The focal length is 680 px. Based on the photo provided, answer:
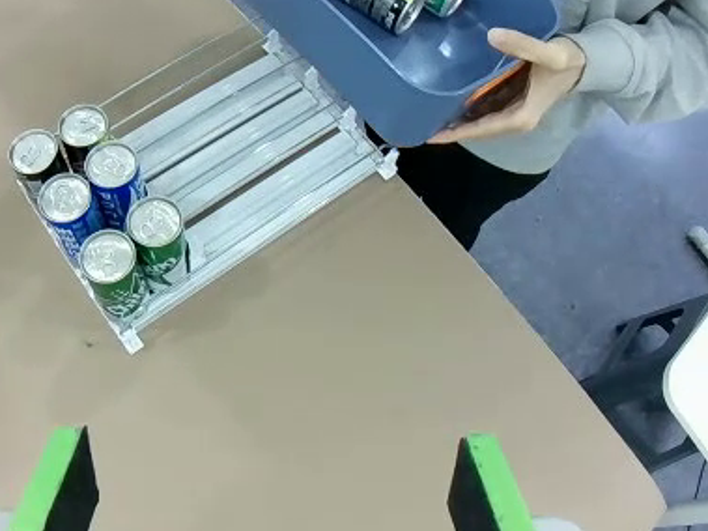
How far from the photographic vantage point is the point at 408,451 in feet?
2.278

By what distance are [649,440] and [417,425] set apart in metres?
1.297

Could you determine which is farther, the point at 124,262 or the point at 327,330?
the point at 327,330

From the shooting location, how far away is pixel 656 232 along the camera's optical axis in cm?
195.5

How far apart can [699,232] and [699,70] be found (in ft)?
5.130

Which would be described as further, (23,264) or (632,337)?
(632,337)

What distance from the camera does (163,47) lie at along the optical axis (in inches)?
32.44

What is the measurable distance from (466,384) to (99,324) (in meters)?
0.405

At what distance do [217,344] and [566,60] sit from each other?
0.446 metres

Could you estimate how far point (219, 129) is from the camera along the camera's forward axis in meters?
0.786

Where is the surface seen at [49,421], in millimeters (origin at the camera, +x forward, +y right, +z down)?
(637, -313, 165)

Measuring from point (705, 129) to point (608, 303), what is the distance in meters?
0.853

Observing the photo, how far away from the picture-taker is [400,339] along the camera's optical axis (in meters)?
0.737

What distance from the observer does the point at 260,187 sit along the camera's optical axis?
767mm

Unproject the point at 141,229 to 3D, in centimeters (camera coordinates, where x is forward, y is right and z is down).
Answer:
(58.2, -19.1, -3.3)

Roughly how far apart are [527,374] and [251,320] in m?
0.319

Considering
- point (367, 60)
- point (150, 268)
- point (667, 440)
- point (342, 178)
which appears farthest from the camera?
point (667, 440)

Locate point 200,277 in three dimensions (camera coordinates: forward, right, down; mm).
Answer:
(717, -166, 13)

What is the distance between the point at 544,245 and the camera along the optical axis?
73.58 inches

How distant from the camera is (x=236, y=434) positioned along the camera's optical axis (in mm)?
669

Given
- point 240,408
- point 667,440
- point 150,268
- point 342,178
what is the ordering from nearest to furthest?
point 150,268, point 240,408, point 342,178, point 667,440

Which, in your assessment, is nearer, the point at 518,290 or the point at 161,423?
the point at 161,423

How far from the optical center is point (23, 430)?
24.74 inches
